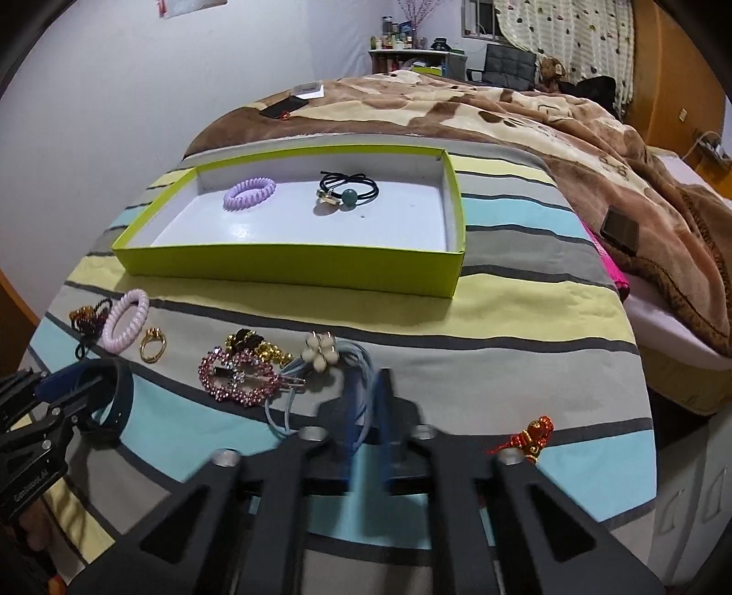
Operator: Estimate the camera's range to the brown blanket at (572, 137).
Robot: About 0.571 m.
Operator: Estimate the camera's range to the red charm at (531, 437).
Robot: About 0.094 m.
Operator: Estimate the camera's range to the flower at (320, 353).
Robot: About 0.123 m.
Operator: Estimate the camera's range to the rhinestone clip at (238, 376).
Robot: About 0.129 m.
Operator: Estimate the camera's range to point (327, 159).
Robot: About 0.242 m.
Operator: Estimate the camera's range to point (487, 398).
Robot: About 0.116 m.
